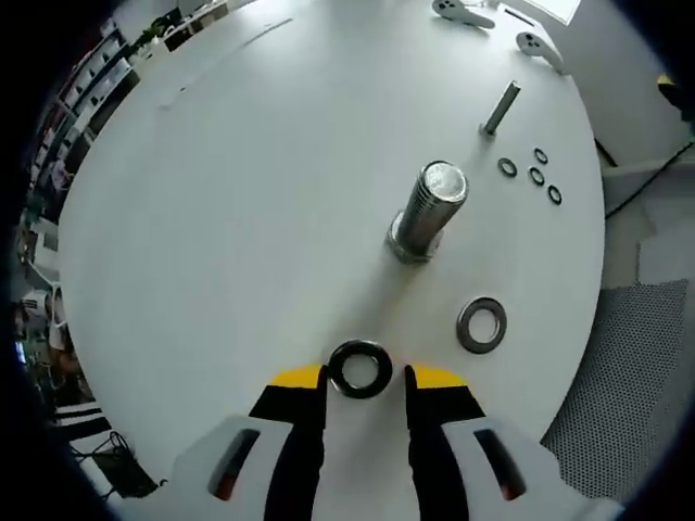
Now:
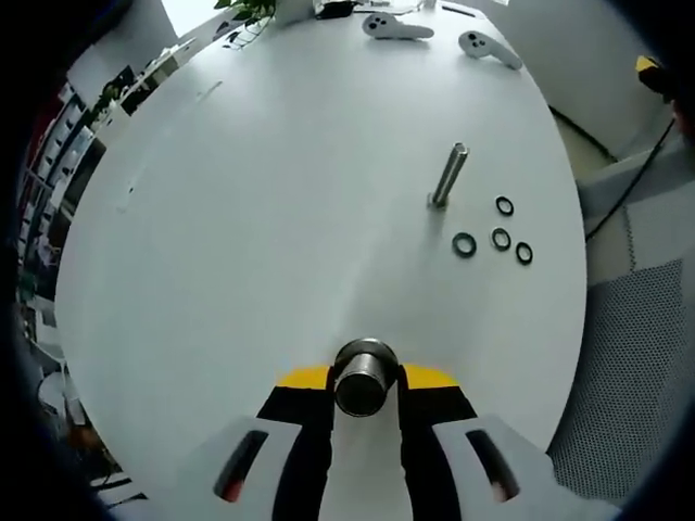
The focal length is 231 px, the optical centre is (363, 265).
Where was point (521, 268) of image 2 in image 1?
[552, 206]
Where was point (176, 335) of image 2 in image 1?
[202, 195]
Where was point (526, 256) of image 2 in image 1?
[556, 197]
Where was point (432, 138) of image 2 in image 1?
[486, 94]
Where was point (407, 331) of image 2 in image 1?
[456, 215]
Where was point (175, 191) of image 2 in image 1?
[238, 85]
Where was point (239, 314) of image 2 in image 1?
[288, 172]
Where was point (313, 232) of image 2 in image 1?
[379, 122]
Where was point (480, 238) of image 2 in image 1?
[520, 168]
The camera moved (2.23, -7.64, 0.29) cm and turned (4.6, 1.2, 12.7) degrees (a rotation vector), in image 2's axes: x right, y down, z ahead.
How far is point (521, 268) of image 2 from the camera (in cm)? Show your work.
Match in image 1: (552, 206)
Lens distortion: too large to triangulate
Depth by eye ≈ 14.9 cm
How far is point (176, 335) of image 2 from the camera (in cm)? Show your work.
Match in image 1: (202, 195)
Lens distortion: too large to triangulate
Depth by eye ≈ 14.5 cm
